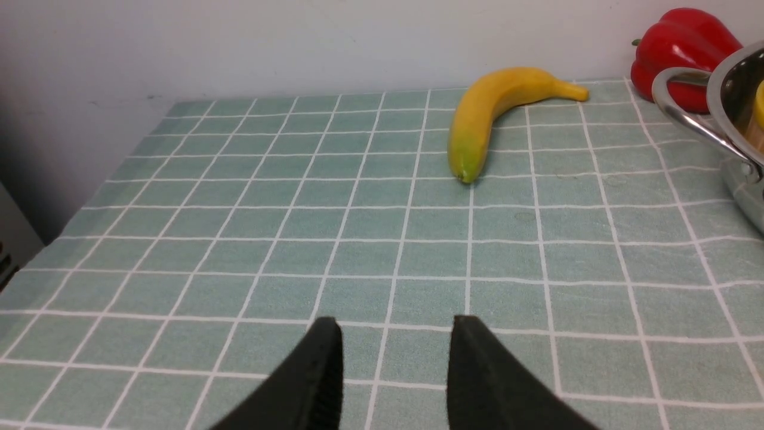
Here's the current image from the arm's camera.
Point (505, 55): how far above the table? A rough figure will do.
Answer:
3 cm
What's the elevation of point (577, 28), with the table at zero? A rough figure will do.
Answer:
5 cm
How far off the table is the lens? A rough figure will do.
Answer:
24 cm
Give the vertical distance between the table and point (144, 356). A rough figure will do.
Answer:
0 cm
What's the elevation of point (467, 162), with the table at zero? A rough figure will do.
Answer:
2 cm
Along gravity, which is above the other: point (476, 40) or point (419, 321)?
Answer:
point (476, 40)
